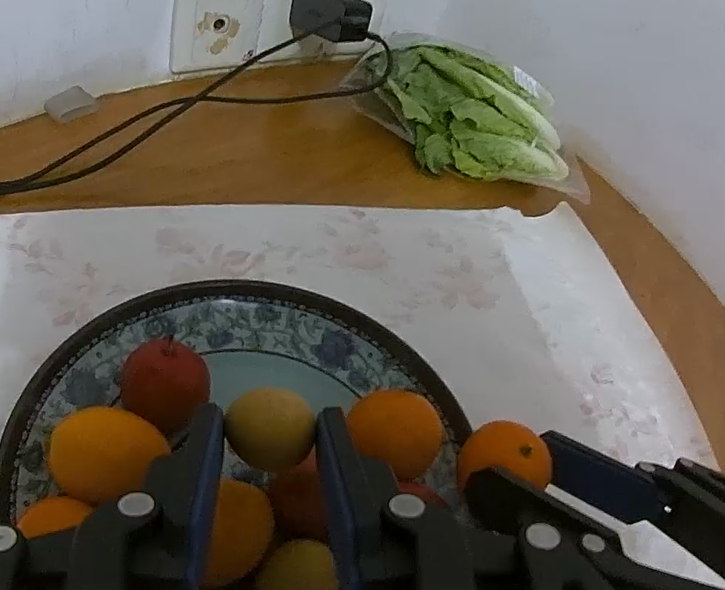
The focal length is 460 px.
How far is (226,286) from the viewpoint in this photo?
0.591ft

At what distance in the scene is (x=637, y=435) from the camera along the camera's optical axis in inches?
9.01

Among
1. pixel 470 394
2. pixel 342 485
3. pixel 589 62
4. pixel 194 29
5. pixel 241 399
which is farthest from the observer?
pixel 589 62

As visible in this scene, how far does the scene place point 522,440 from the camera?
0.465ft

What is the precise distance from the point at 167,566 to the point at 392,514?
0.041 m

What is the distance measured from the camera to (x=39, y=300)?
0.544 feet

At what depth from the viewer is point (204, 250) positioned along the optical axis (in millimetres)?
219

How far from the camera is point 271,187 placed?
271mm

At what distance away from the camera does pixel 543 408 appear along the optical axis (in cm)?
22.2

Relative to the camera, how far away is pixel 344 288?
0.759ft

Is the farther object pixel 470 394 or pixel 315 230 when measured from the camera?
pixel 315 230

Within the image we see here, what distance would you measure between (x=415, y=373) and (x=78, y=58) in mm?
311

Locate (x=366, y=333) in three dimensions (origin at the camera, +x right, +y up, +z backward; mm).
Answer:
(2, -16, -191)

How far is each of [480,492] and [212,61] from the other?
0.374m

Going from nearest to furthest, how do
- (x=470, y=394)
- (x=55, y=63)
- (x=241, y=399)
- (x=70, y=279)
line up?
(x=241, y=399) → (x=70, y=279) → (x=470, y=394) → (x=55, y=63)

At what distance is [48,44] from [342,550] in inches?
13.46

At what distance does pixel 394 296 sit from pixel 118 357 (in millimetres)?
140

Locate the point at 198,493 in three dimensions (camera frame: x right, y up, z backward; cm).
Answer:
(-3.0, -3.9, -7.8)

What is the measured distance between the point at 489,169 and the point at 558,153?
0.277 ft

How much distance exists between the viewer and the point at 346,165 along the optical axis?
1.029ft

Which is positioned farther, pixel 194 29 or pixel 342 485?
pixel 194 29

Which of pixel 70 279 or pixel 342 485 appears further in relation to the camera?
pixel 70 279

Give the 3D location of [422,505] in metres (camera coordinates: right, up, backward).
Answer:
(0.013, -0.040, -0.080)
